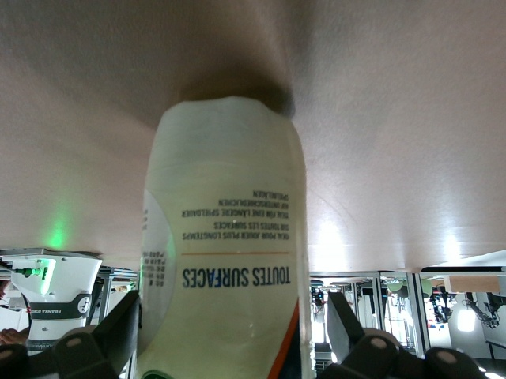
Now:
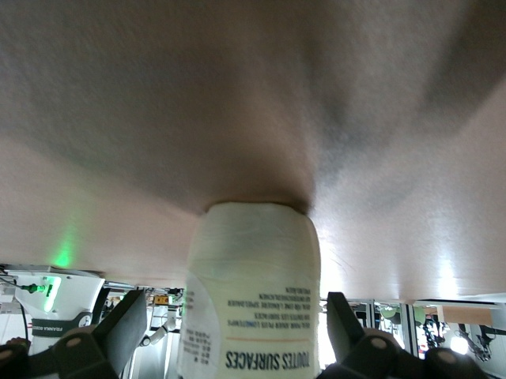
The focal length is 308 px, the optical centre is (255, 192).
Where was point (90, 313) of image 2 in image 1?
[89, 295]
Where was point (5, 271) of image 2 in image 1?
[0, 257]
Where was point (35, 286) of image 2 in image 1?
[29, 269]
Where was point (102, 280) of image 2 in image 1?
[99, 262]
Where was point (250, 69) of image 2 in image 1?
out of view
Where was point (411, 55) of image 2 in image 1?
out of view
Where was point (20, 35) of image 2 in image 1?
out of view
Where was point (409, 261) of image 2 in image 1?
[412, 202]
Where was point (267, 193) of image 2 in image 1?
[223, 76]
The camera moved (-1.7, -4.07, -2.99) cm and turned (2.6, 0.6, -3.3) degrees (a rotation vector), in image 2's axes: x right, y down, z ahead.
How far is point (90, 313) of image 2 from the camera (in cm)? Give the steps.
In image 1: (89, 295)
Lens distortion: small
Corrected for the turn = (89, 295) rotated by (-2.6, -0.6, 3.3) degrees = (76, 301)
Parallax in x = 76 − 90 = -14 px
Pixels from centre = 76 − 255 = -179 px
Depth = (focal length × move right − pixels from centre × move ahead) / parallax = (308 × (-1.7) − (-179) × (-2.99)) / (-14) = (-523.6 − 535.21) / (-14) = -1058.81 / (-14) = 75.6 cm
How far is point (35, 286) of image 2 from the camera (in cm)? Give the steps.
In image 1: (29, 269)
Lens distortion: small
Corrected for the turn = (29, 269) rotated by (-2.6, -0.6, 3.3) degrees = (17, 271)
Parallax in x = 17 − 35 = -18 px
Pixels from centre = 17 − 255 = -238 px
Depth = (focal length × move right − pixels from centre × move ahead) / parallax = (308 × (-1.7) − (-238) × (-2.99)) / (-18) = (-523.6 − 711.62) / (-18) = -1235.22 / (-18) = 68.6 cm
